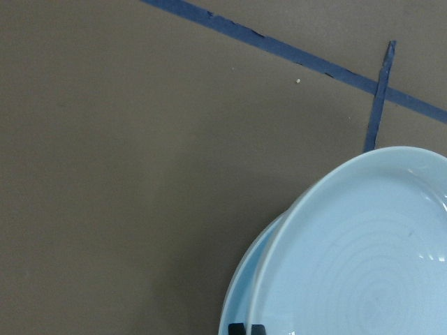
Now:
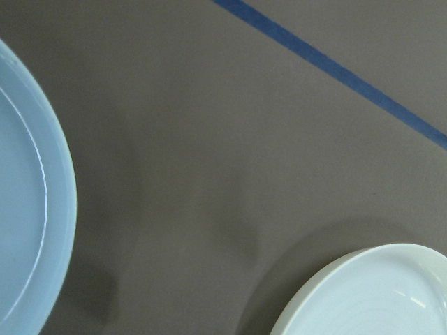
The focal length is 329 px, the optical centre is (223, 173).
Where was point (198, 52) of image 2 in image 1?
out of view
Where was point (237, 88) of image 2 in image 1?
out of view
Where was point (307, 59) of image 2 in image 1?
out of view
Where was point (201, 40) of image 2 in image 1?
out of view
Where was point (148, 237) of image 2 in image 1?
out of view
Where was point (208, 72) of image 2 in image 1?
out of view
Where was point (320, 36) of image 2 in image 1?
out of view
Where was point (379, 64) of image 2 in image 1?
out of view
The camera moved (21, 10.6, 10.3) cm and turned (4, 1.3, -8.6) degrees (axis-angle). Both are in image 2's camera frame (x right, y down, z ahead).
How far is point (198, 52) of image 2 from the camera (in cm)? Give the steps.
Same point in image 1: out of view, so can't triangulate
Estimated depth ≈ 17.3 cm
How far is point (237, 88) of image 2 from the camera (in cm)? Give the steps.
Same point in image 1: out of view, so can't triangulate
Estimated depth ≈ 18.1 cm
